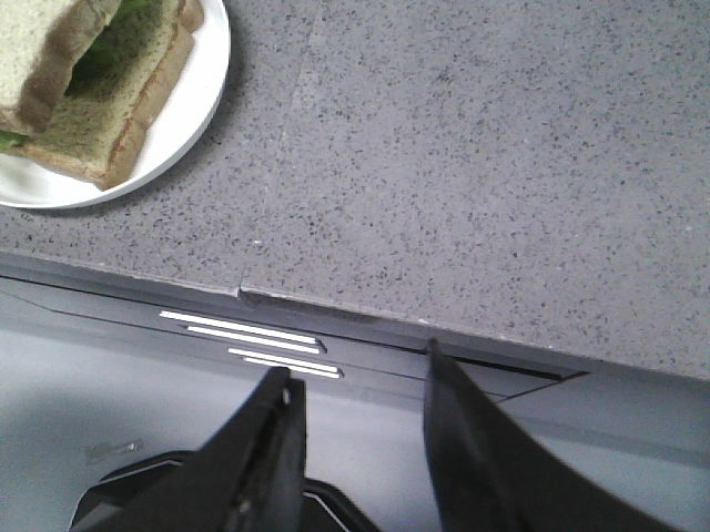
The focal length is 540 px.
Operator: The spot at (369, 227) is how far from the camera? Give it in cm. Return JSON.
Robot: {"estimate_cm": 29.0}
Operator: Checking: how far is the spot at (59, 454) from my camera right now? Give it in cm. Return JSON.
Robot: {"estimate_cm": 112.0}
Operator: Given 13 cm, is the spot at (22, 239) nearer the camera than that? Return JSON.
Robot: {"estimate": false}
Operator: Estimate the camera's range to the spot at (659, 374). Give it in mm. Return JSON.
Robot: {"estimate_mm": 261}
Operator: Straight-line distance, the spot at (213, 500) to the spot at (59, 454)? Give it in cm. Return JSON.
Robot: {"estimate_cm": 125.8}
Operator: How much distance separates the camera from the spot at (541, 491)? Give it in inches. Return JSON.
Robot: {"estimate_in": 2.6}
